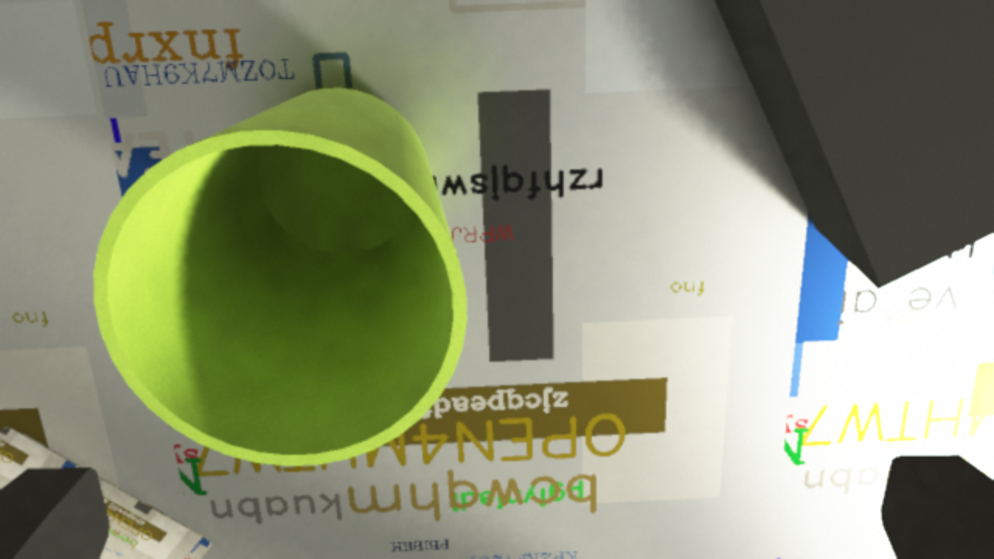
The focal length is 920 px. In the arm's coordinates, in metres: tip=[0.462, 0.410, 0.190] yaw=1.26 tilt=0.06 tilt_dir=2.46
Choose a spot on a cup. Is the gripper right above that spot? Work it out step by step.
Cup: at (286, 283)
Spot straight below the gripper: (475, 94)
Offset right in the image ~ -0.057 m
Offset up in the image ~ -0.050 m
Image right, in the arm's axes = (cos(yaw), sin(yaw)) = (cos(1.26), sin(1.26)) = (0.306, 0.952)
Image up, in the arm's axes = (-sin(yaw), cos(yaw)) = (-0.952, 0.306)
Move = offset right * image right + offset up * image up = -0.057 * (0.306, 0.952) + (-0.050) * (-0.952, 0.306) = (0.030, -0.070) m
Target = tip + move = (0.462, 0.410) + (0.030, -0.070) = (0.492, 0.340) m
Distance to move = sqrt(0.030**2 + (-0.070)**2) = 0.076 m
Lined up (within 0.02 m)? 0.076 >= 0.02, so no
